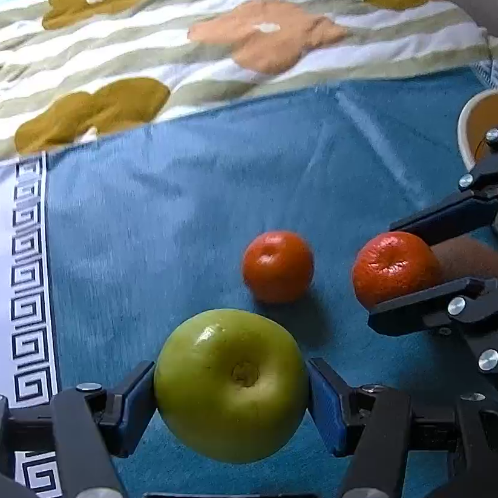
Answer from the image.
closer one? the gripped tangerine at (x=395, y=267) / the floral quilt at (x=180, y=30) gripped tangerine
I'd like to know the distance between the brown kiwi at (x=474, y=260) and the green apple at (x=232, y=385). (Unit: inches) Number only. 5.9
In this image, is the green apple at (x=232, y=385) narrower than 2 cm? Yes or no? no
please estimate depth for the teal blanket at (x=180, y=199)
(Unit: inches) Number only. 11.3
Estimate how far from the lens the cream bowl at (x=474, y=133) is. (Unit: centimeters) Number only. 27.6
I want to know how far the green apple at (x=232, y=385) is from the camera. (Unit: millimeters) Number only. 129
